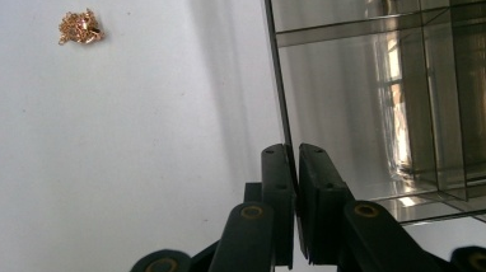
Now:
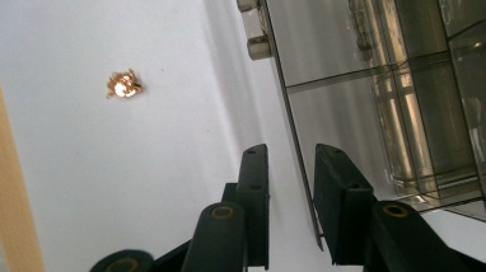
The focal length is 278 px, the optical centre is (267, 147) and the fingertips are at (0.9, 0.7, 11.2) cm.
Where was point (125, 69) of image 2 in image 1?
[82, 9]
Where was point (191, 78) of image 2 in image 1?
[164, 26]
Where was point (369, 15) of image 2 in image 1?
out of view
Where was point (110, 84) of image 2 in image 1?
[62, 27]
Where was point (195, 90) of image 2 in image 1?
[168, 42]
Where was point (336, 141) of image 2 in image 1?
[339, 118]
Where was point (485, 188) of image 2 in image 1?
out of view
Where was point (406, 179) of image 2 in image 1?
[413, 171]
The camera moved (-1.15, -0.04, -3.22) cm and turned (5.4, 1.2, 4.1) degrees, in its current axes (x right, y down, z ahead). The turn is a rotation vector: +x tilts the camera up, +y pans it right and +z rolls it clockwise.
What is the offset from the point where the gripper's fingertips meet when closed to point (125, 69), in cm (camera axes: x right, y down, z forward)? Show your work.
Same point in image 1: (82, 9)
Lens distortion: small
With the camera's turn undone = (82, 9) rotated by (-5.4, -1.2, -4.1) degrees = (73, 52)
Parallax in x = 73 − 125 = -52 px
Pixels from centre = 73 − 267 = -194 px
Depth = (focal length × move right − pixels from centre × move ahead) / parallax = (278 × (-1.15) − (-194) × (-3.22)) / (-52) = (-319.7 − 624.68) / (-52) = -944.38 / (-52) = 18.2 cm
Right of the camera = (x − centre x) × depth / focal length = (125 − 267) × 18.2 / 278 = -9.3 cm
Down from the camera = (y − centre y) × depth / focal length = (69 − 147) × 18.2 / 278 = -5.1 cm
From the fingertips = (right, down, depth) − fingertips = (-9.3, -5.1, 18.2) − (0.9, 0.7, 11.2) = (-10.2, -5.8, 7.0) cm
Would the fingertips close on that exact spot? no
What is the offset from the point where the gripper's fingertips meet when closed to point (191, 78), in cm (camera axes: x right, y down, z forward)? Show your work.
Same point in image 1: (164, 26)
Lens distortion: small
With the camera's turn undone = (164, 26) rotated by (-5.4, -1.2, -4.1) degrees = (154, 63)
Parallax in x = 154 − 191 = -37 px
Pixels from centre = 154 − 267 = -113 px
Depth = (focal length × move right − pixels from centre × move ahead) / parallax = (278 × (-1.15) − (-113) × (-3.22)) / (-37) = (-319.7 − 363.86) / (-37) = -683.56 / (-37) = 18.5 cm
Right of the camera = (x − centre x) × depth / focal length = (191 − 267) × 18.5 / 278 = -5.1 cm
Down from the camera = (y − centre y) × depth / focal length = (78 − 147) × 18.5 / 278 = -4.6 cm
From the fingertips = (right, down, depth) − fingertips = (-5.1, -4.6, 18.5) − (0.9, 0.7, 11.2) = (-6.0, -5.3, 7.3) cm
Would the fingertips close on that exact spot? no
